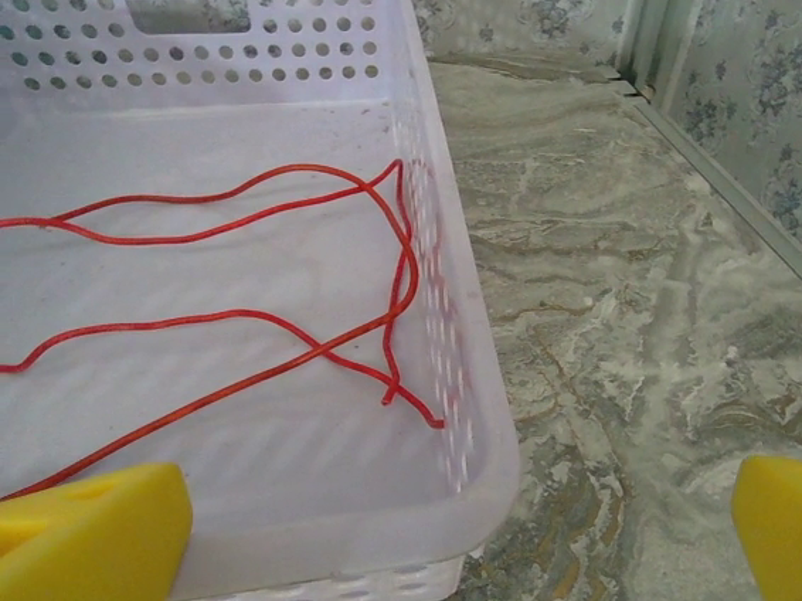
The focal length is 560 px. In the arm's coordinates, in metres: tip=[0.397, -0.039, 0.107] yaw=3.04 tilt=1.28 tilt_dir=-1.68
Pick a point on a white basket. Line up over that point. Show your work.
White basket: pixel (184, 82)
Where the gripper would land: (460, 528)
Gap right in the image ≈ -0.163 m
Gap up in the image ≈ 0.283 m
Image right, in the arm's axes = (cos(yaw), sin(yaw)) = (cos(3.04), sin(3.04)) = (-0.995, 0.101)
Image up, in the arm's axes = (-sin(yaw), cos(yaw)) = (-0.101, -0.995)
Move = gap right × image right + gap up × image up = -0.163 × (-0.995, 0.101) + 0.283 × (-0.101, -0.995) = (0.134, -0.298) m
Target = tip + move = (0.397, -0.039) + (0.134, -0.298) = (0.531, -0.337) m
Distance to move = √(0.134² + (-0.298)²) = 0.327 m
Lined up before the move (within 0.02 m)? 0.327 ≥ 0.02, so no
